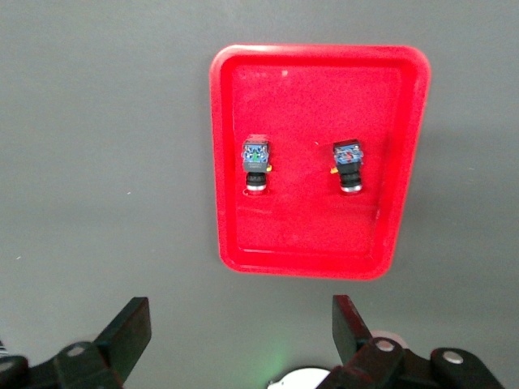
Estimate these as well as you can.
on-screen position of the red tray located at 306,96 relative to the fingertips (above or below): above
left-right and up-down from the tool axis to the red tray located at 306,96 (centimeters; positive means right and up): [6.9, 17.4]
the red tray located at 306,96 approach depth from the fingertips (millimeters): 268
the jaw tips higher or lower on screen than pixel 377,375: higher
